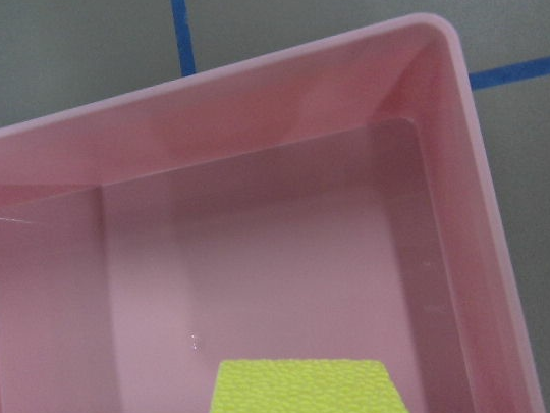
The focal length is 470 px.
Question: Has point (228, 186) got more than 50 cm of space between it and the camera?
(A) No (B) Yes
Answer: A

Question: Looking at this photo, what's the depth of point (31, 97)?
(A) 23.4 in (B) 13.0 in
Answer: B

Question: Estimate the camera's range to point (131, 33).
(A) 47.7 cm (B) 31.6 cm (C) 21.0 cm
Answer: B

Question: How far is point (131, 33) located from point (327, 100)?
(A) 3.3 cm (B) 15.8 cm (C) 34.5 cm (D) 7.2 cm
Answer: B

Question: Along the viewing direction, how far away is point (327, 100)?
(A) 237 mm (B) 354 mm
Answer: A

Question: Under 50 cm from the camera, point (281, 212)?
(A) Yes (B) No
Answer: A

